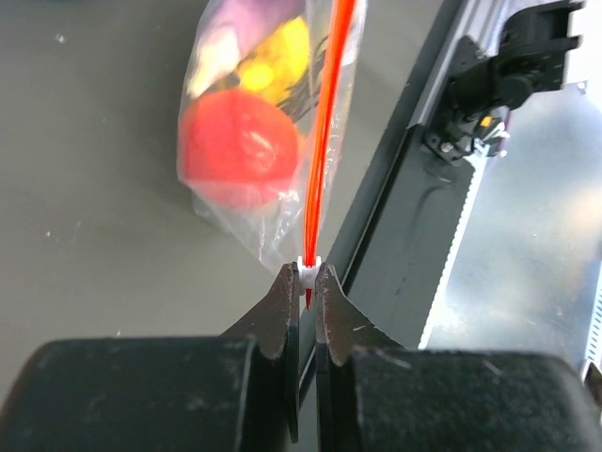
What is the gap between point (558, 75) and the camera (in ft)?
1.23

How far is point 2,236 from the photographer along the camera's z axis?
0.857ft

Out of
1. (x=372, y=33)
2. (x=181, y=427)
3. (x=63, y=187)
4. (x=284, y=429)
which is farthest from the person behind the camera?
(x=372, y=33)

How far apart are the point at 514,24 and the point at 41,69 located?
0.46 meters

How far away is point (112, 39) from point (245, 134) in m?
0.18

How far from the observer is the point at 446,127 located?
0.48 m

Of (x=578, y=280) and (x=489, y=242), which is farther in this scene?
(x=578, y=280)

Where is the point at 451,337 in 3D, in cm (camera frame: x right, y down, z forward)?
(18.7, 14.2, 46.7)

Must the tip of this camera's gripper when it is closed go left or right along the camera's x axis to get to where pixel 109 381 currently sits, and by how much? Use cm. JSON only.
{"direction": "left", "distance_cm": 1.8}

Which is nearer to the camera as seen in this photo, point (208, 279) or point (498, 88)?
point (208, 279)

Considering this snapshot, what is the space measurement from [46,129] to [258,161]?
0.18 metres

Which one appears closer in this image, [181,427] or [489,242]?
[181,427]

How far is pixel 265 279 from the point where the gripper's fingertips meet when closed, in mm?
214

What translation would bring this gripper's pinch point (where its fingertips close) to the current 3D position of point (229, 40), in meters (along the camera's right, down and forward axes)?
(-0.049, -0.136, 0.080)

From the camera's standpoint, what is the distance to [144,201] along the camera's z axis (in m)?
0.31

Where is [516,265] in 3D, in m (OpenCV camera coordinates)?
(0.314, 0.057, 0.543)

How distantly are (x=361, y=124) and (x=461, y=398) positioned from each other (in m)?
0.43

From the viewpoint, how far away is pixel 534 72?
0.39 m

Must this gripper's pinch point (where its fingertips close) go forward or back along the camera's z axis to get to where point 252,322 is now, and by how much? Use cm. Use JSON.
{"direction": "back", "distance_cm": 5.9}

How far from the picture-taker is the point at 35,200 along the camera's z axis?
0.895 feet

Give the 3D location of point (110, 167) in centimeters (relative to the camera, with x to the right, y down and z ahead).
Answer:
(-16.0, -4.9, 29.9)

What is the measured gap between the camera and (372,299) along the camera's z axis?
0.41 meters

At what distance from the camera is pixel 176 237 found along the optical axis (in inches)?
12.59

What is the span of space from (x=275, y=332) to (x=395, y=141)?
0.42 meters

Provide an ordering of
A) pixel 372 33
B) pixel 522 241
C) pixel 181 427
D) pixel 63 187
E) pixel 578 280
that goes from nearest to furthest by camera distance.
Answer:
pixel 181 427, pixel 63 187, pixel 372 33, pixel 522 241, pixel 578 280

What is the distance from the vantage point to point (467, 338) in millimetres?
480
